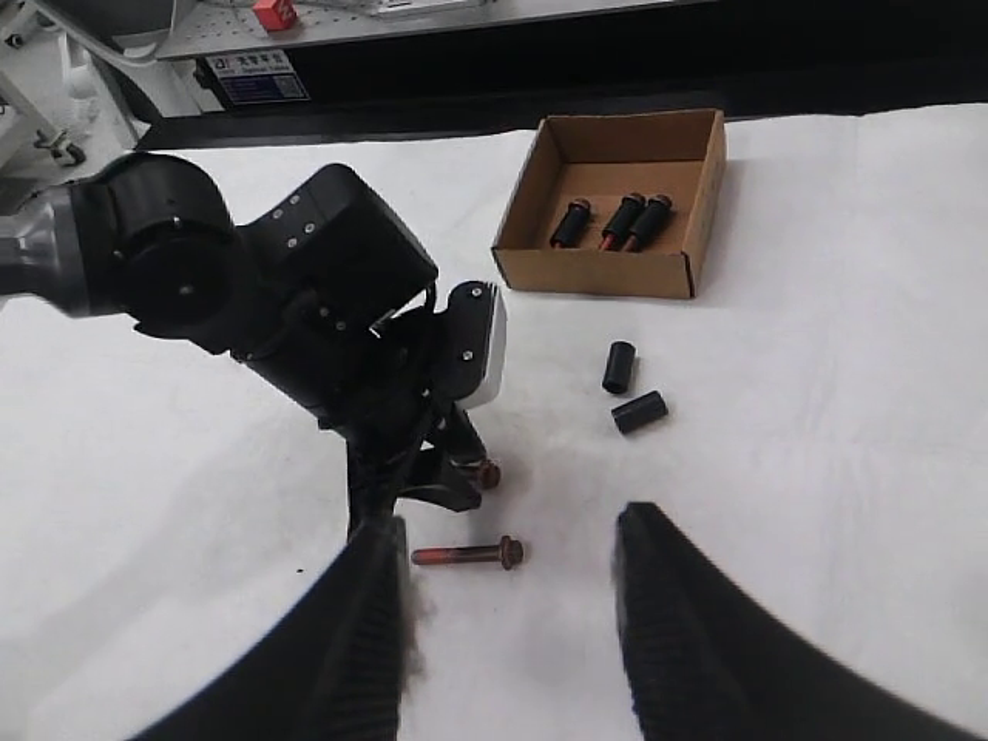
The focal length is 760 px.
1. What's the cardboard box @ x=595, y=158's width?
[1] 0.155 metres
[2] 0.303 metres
1
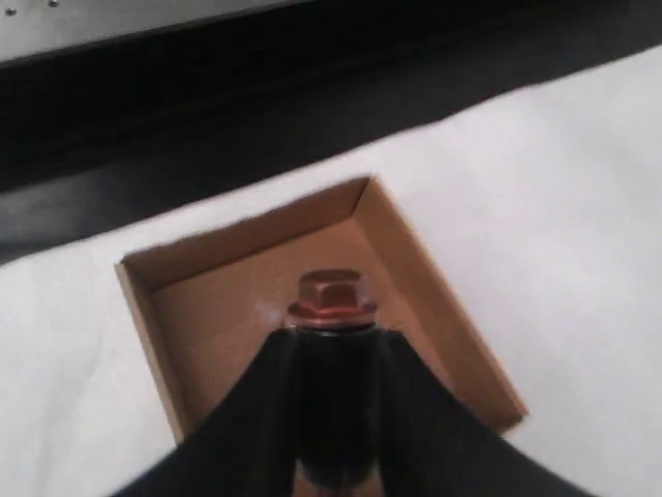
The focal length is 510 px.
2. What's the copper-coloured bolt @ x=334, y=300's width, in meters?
0.016 metres
